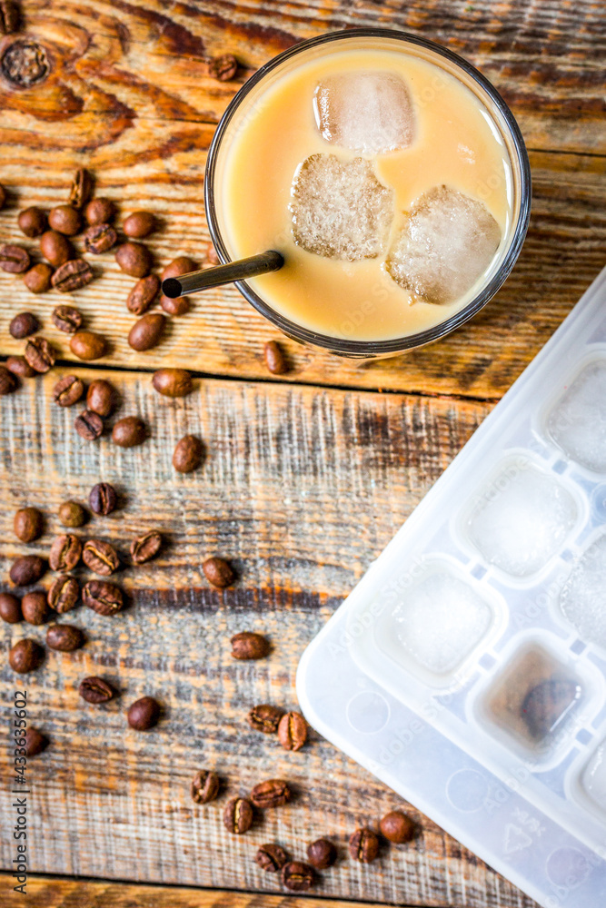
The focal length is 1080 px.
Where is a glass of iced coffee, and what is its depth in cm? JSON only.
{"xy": [369, 192], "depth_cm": 26.7}
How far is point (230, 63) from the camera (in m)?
0.304
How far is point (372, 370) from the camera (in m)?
0.313
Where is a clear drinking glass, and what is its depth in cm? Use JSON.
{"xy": [428, 55], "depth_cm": 27.2}
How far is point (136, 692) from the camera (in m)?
0.317
